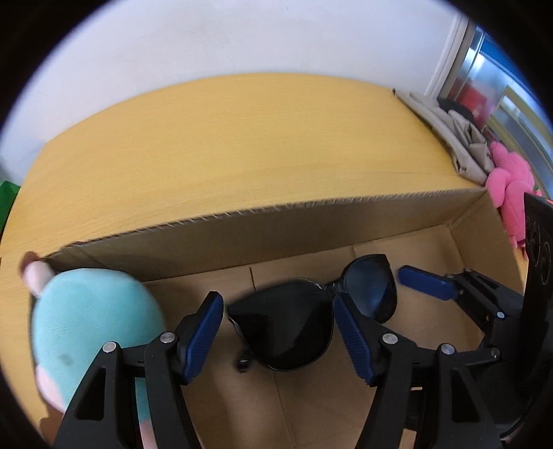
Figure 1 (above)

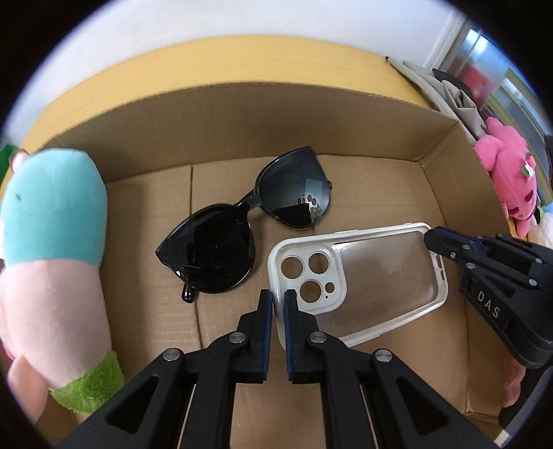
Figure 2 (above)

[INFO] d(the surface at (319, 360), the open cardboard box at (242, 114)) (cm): 15.8
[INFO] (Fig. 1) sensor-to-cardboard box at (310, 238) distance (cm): 16.4
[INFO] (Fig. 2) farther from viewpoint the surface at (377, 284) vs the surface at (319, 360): surface at (377, 284)
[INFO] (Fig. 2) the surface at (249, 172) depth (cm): 17.8
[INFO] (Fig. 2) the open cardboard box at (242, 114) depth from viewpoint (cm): 13.6
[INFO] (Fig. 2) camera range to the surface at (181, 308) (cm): 13.4
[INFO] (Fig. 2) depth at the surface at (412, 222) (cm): 18.3
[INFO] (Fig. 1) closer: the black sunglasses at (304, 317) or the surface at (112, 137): black sunglasses at (304, 317)
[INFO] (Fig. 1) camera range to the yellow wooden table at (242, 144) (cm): 26.9
